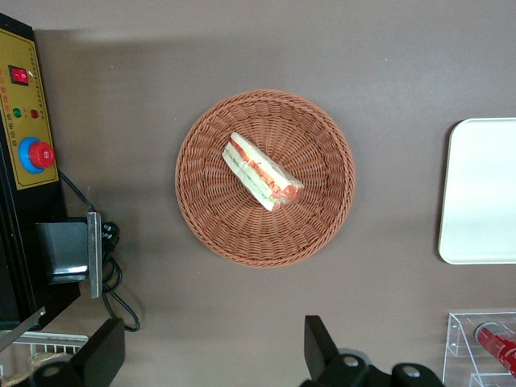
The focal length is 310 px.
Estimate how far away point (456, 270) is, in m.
0.593
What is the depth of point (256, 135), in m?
0.535
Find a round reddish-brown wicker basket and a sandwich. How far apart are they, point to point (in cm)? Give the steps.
Round reddish-brown wicker basket: at (322, 226), depth ≈ 53.8 cm
Sandwich: at (262, 171), depth ≈ 45.7 cm
Offset across the image ≈ 13.7 cm
Depth offset = 53.8 - 45.7 = 8.1 cm
Total distance = sqrt(offset across the image^2 + depth offset^2) = sqrt(13.7^2 + 8.1^2) = 15.9 cm
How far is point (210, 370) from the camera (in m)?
0.647
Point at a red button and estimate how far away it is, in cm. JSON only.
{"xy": [42, 155], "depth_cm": 50.1}
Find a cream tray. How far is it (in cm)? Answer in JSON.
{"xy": [484, 193], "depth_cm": 55.8}
